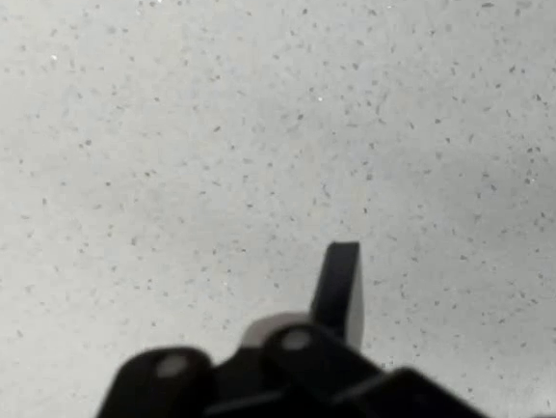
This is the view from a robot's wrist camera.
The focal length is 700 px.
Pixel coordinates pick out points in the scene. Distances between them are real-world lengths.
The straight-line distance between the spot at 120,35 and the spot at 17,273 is 0.142 meters.
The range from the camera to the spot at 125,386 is 0.109 meters.
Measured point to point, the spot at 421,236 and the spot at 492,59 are 0.089 meters apart.
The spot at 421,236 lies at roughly 0.324 meters from the camera.
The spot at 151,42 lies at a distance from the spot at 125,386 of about 0.245 meters.
